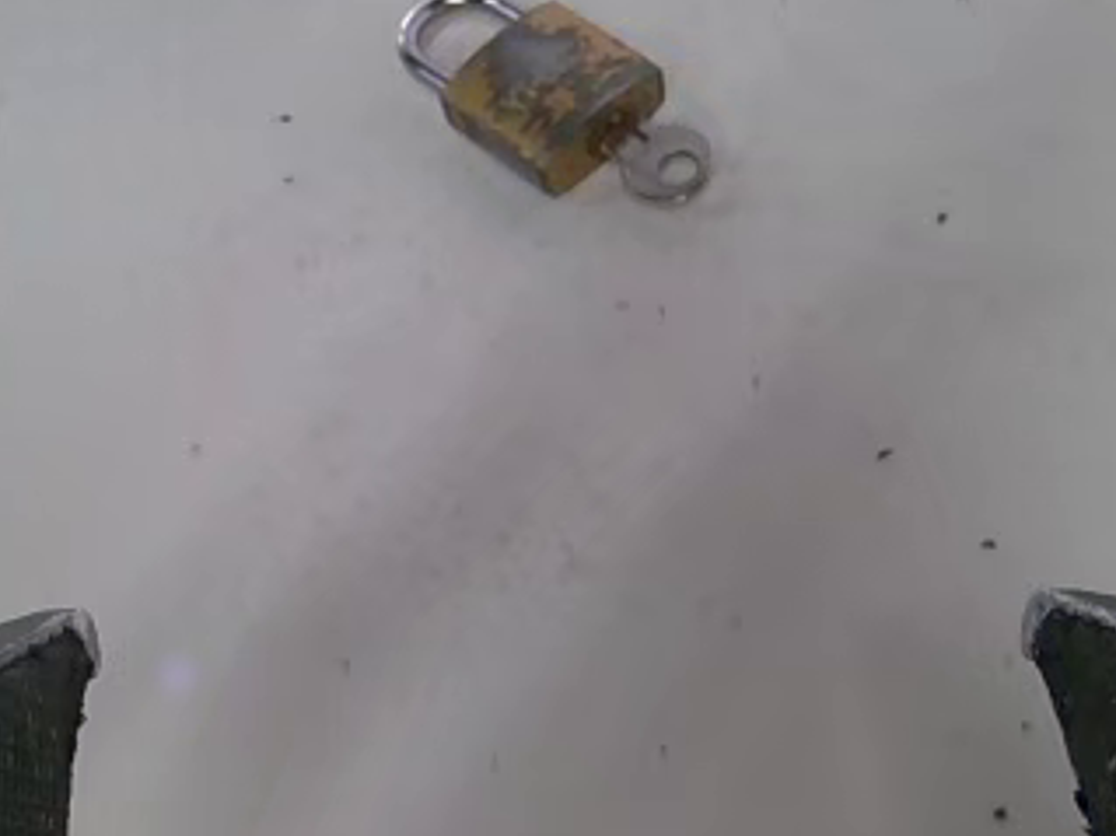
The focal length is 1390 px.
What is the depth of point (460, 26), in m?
0.20
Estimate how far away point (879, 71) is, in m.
0.17
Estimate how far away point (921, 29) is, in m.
0.17
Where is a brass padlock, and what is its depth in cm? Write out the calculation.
Pixel: (554, 92)
Endpoints: (508, 170), (603, 28)
Apparent size = sqrt((603 - 508)**2 + (170 - 28)**2) = 171 px
Physical size ~ 2.3 cm
Depth = focal length * physical size / apparent size = 1390 * 2.3 / 171 = 18.7 cm
